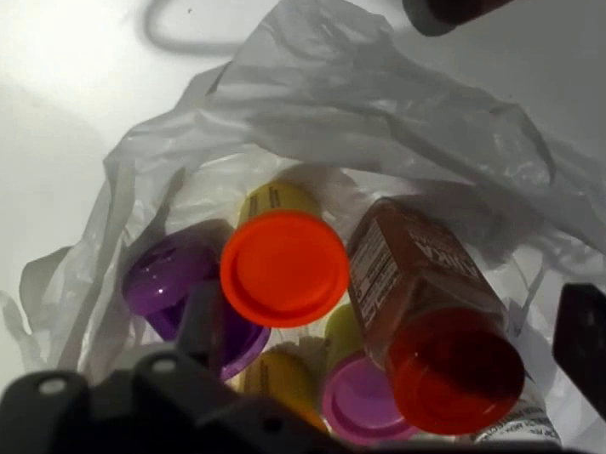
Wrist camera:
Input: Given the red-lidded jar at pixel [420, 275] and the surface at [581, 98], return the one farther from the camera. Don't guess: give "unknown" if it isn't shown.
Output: The surface at [581, 98]
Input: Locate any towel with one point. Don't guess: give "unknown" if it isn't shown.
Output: unknown
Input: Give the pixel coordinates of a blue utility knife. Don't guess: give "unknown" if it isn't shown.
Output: unknown
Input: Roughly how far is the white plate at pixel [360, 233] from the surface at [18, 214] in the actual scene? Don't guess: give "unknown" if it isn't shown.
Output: unknown
